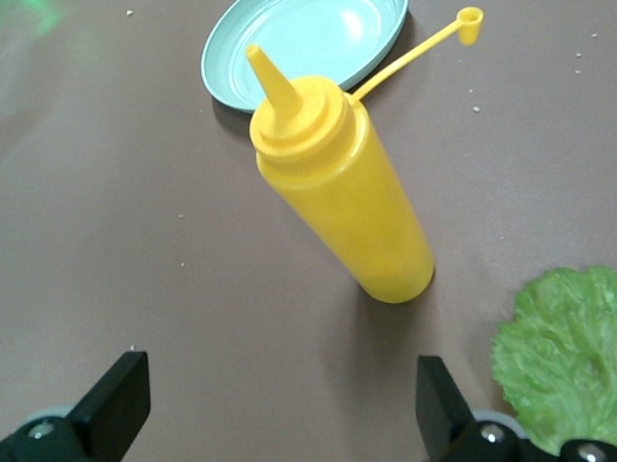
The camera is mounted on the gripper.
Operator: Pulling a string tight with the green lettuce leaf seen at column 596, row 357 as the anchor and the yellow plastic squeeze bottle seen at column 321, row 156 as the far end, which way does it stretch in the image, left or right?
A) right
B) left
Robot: B)
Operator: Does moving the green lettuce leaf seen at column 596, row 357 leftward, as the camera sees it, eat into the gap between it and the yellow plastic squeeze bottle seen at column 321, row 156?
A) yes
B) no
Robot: A)
